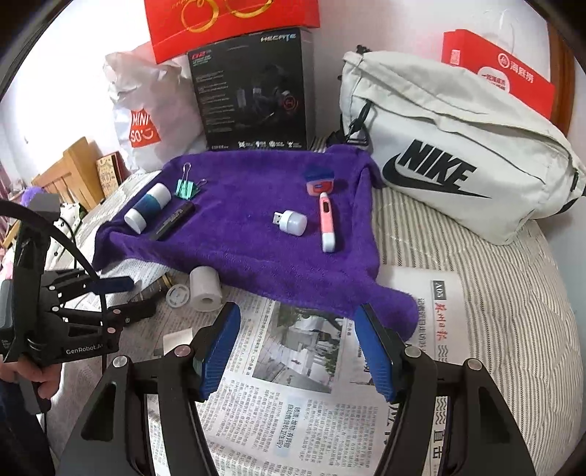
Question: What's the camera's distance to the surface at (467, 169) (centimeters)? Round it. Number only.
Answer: 19

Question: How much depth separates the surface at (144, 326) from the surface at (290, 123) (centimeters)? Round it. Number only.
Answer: 17

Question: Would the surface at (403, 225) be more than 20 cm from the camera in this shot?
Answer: Yep

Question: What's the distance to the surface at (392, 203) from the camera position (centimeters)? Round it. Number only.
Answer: 28

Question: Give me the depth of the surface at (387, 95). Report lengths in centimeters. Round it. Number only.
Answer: 22

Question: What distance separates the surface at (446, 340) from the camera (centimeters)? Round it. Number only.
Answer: 15

